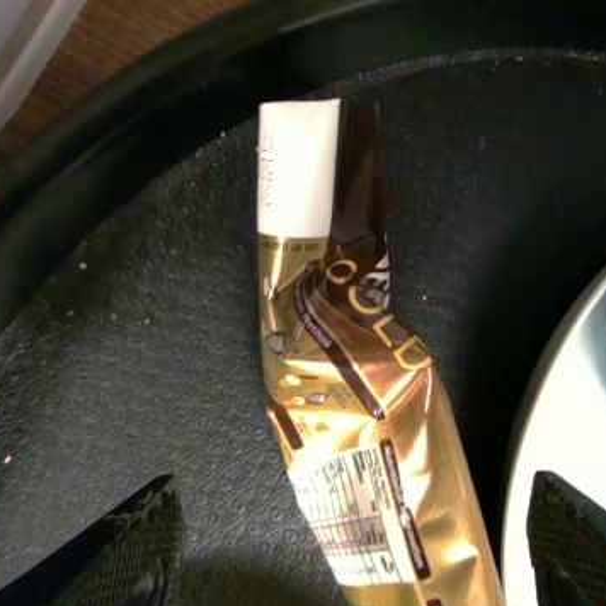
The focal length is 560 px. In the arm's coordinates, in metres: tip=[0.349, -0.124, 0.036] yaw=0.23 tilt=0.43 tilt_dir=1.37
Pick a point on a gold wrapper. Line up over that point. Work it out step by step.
Gold wrapper: at (361, 416)
Where the gripper would land: (331, 452)
Offset right in the picture ~ 0.005 m
Offset up in the picture ~ 0.009 m
Picture right, in the arm's axes = (cos(yaw), sin(yaw)) = (cos(0.23), sin(0.23)) = (0.974, 0.228)
Picture up, in the arm's axes = (-sin(yaw), cos(yaw)) = (-0.228, 0.974)
Move = offset right * picture right + offset up * picture up = 0.005 * (0.974, 0.228) + 0.009 * (-0.228, 0.974) = (0.003, 0.010) m
Goal = tip + move = (0.349, -0.124) + (0.003, 0.010) = (0.352, -0.114) m
Distance to move = sqrt(0.003**2 + 0.010**2) = 0.010 m
Already lined up (within 0.02 m)? 0.010 < 0.02, so yes
